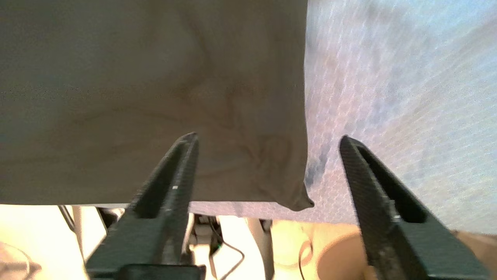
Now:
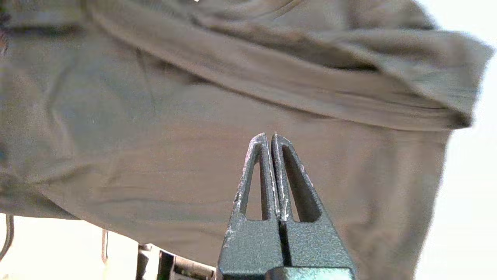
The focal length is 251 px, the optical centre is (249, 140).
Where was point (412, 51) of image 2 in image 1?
out of view
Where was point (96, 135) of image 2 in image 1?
out of view
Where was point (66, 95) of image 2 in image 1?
out of view
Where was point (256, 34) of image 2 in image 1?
out of view
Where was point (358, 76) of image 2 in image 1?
out of view
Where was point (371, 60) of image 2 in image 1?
out of view
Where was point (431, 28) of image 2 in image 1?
out of view
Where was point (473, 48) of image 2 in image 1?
out of view
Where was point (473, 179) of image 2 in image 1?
out of view
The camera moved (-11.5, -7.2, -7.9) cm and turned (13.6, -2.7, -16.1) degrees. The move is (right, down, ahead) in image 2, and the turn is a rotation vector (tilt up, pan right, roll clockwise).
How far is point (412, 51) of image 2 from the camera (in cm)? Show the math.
Same point in image 1: out of view, so can't triangulate
Depth ~ 20.6 cm
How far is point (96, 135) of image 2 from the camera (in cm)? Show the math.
Same point in image 1: out of view, so can't triangulate
Depth ~ 26.2 cm
